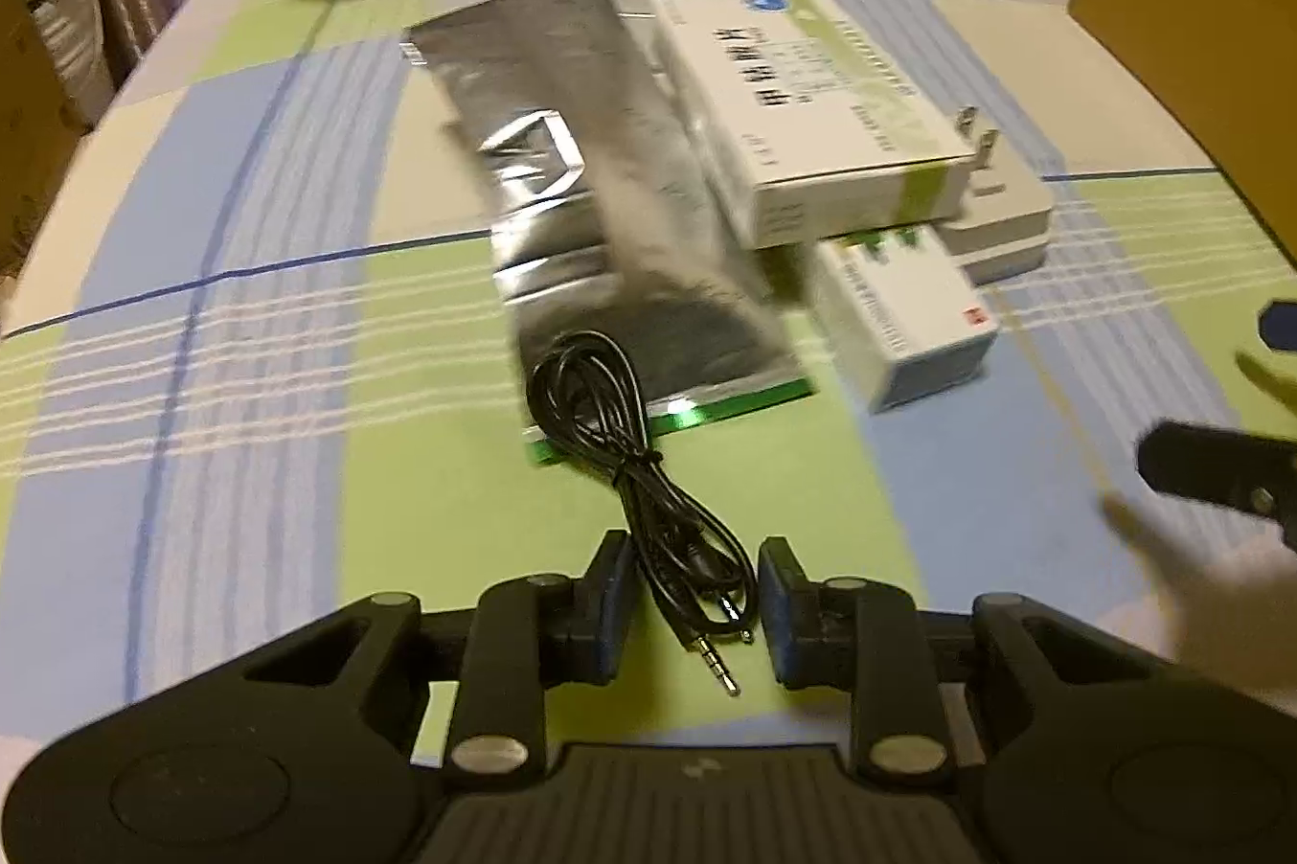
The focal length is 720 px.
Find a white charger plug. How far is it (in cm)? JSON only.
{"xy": [1002, 210], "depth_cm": 21.8}
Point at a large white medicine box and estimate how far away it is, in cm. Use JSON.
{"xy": [810, 104], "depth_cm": 20.2}
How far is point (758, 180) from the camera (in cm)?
18.2
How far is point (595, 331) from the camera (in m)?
0.184
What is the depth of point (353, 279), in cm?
22.4
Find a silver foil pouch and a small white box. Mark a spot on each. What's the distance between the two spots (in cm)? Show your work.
Silver foil pouch: at (600, 191), depth ≈ 18.6 cm
Small white box: at (906, 325), depth ≈ 18.7 cm
Difference in the image plane ≈ 9.0 cm
Depth difference = 18.7 - 18.6 = 0.1 cm
Total distance = √(difference in the image plane² + depth difference²) = √(9.0² + 0.1²) = 9.0 cm
